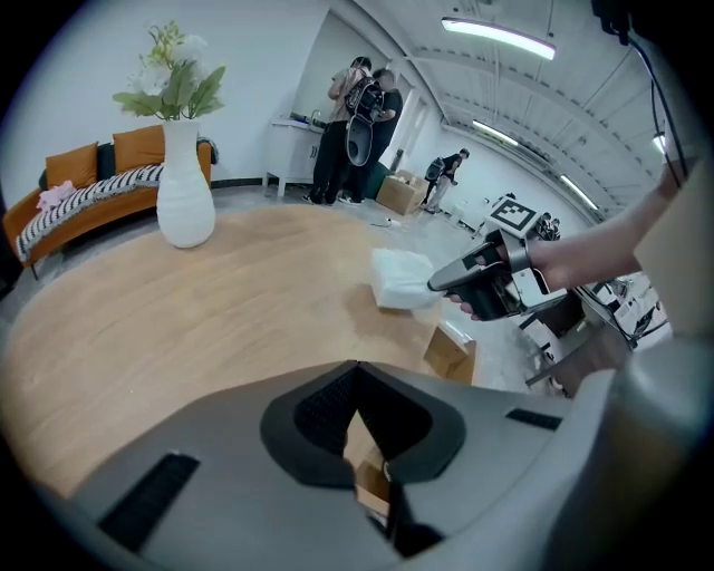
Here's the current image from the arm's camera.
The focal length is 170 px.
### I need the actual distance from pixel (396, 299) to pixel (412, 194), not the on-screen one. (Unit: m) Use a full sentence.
The direct distance between pixel (396, 299) and pixel (412, 194) works out to 2.68 m.

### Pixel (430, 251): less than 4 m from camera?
Yes

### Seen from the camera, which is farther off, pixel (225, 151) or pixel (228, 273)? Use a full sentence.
Of pixel (225, 151) and pixel (228, 273), the one sitting further away is pixel (225, 151).

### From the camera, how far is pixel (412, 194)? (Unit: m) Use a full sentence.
The depth at pixel (412, 194) is 2.39 m.

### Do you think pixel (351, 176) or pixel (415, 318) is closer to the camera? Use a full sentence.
Looking at pixel (351, 176) and pixel (415, 318), what sits nearer the lens is pixel (415, 318).

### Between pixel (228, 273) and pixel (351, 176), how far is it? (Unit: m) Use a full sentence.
Pixel (351, 176) and pixel (228, 273) sit about 2.35 m from each other.

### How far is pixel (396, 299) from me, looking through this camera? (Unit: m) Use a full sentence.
From the viewpoint of this photo, pixel (396, 299) is 0.24 m away.

